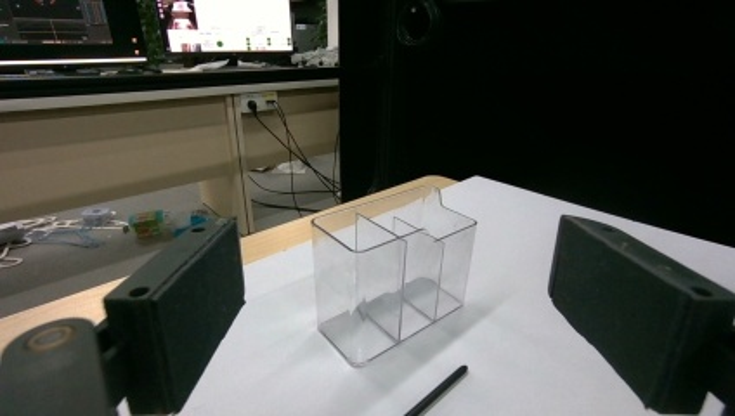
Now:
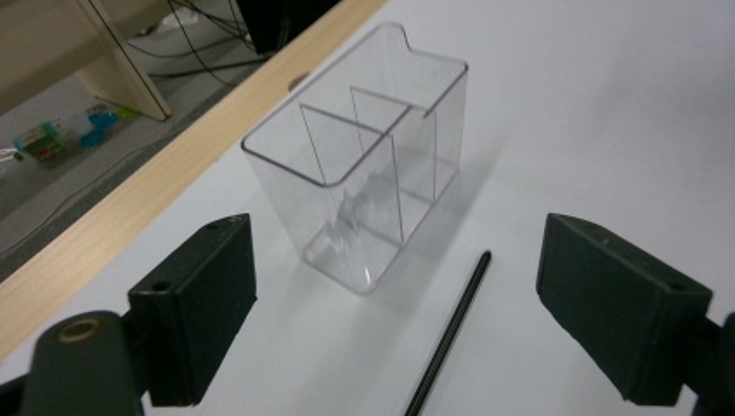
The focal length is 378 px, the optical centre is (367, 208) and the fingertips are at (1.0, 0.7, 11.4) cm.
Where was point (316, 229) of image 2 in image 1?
[337, 312]
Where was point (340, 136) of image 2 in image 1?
[375, 237]
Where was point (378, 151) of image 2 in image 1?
[394, 246]
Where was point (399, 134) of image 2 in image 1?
[412, 243]
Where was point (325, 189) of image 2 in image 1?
[353, 254]
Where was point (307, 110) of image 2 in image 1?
[360, 216]
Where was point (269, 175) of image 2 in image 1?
[321, 245]
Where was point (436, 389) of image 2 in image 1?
out of view
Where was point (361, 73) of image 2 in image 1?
[404, 211]
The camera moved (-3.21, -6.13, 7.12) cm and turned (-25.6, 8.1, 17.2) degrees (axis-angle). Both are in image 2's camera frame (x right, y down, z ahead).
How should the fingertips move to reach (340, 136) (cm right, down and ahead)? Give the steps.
Same point in image 1: (375, 237)
Lens distortion: small
Corrected for the turn = (375, 237) rotated by (25.6, -8.1, -17.2) degrees = (302, 68)
Disparity in y = 68 - 136 = -68 px
Pixels from centre = 68 - 208 = -140 px
Depth = (focal length * move down - pixels from centre * move ahead) / disparity = (378 * (-6.13) - (-140) * 7.12) / (-68) = (-2317.14 - (-996.8)) / (-68) = -1320.34 / (-68) = 19.4 cm
Right of the camera = (x - centre x) * depth / focal length = (340 - 367) * 19.4 / 378 = -1.4 cm
Down from the camera = (y - centre y) * depth / focal length = (136 - 208) * 19.4 / 378 = -3.7 cm
Offset = (right, down, depth) - fingertips = (-1.4, -3.7, 19.4) - (1.0, 0.7, 11.4) = (-2.4, -4.4, 8.0) cm
Between the fingers? no
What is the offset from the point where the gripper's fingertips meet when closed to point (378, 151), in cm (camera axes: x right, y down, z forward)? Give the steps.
Same point in image 1: (394, 246)
Lens distortion: small
Corrected for the turn = (394, 246) rotated by (25.6, -8.1, -17.2) degrees = (324, 72)
Disparity in y = 72 - 151 = -79 px
Pixels from centre = 72 - 208 = -136 px
Depth = (focal length * move down - pixels from centre * move ahead) / disparity = (378 * (-6.13) - (-136) * 7.12) / (-79) = (-2317.14 - (-968.32)) / (-79) = -1348.82 / (-79) = 17.1 cm
Right of the camera = (x - centre x) * depth / focal length = (378 - 367) * 17.1 / 378 = 0.5 cm
Down from the camera = (y - centre y) * depth / focal length = (151 - 208) * 17.1 / 378 = -2.6 cm
Offset = (right, down, depth) - fingertips = (0.5, -2.6, 17.1) - (1.0, 0.7, 11.4) = (-0.5, -3.3, 5.7) cm
Between the fingers? no
